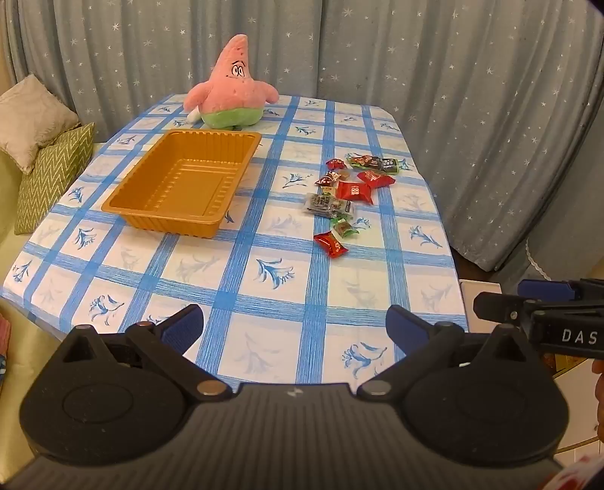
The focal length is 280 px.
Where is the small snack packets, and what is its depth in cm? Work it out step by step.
Pixel: (348, 190)
Edge pixels: (336, 188), (371, 194)
Size in the image = √((371 − 336)² + (194 − 188)²) = 36 px
Actual size ≈ 6.5 cm
Distance from the camera = focal length × actual size / size in the image = 280 × 6.5 / 36 = 50.6 cm
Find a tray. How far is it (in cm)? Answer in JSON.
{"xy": [181, 181], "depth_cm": 51.3}
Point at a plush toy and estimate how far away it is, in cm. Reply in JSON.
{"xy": [232, 87], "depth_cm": 56.7}
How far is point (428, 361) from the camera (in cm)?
6.8
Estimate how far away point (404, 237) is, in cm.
44.4
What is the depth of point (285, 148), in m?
0.608
